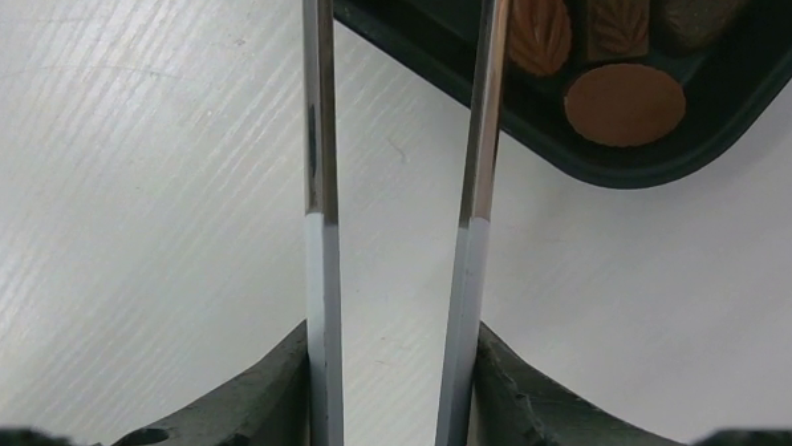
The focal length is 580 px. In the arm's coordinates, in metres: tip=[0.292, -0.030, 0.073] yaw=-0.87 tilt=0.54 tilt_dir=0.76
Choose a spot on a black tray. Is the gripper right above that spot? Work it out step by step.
Black tray: pixel (410, 12)
Going straight down, the gripper lands at: (400, 247)
Gap right in the picture: about 0.003 m
Gap up in the picture: about 0.080 m
Picture right, in the arm's axes = (cos(yaw), sin(yaw)) = (cos(-0.87), sin(-0.87)) = (0.645, -0.764)
Picture up, in the arm's axes = (-sin(yaw), cos(yaw)) = (0.764, 0.645)
Move = gap right * picture right + gap up * picture up = 0.003 * (0.645, -0.764) + 0.080 * (0.764, 0.645) = (0.063, 0.049) m
New position = tip + move = (0.292, -0.030) + (0.063, 0.049) = (0.355, 0.019) m
Distance to move = sqrt(0.063^2 + 0.049^2) = 0.080 m
Lined up (within 0.02 m)? 0.080 >= 0.02, so no
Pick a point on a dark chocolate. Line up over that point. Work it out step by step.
Dark chocolate: pixel (539, 41)
Going straight down, the gripper lands at: (400, 247)
Gap right in the picture: about 0.042 m
Gap up in the picture: about 0.071 m
Picture right, in the arm's axes = (cos(yaw), sin(yaw)) = (cos(-0.87), sin(-0.87)) = (0.645, -0.764)
Picture up, in the arm's axes = (-sin(yaw), cos(yaw)) = (0.764, 0.645)
Move = gap right * picture right + gap up * picture up = 0.042 * (0.645, -0.764) + 0.071 * (0.764, 0.645) = (0.081, 0.014) m
New position = tip + move = (0.292, -0.030) + (0.081, 0.014) = (0.373, -0.016) m
Distance to move = sqrt(0.081^2 + 0.014^2) = 0.082 m
Already lined up (within 0.02 m)? 0.082 >= 0.02, so no
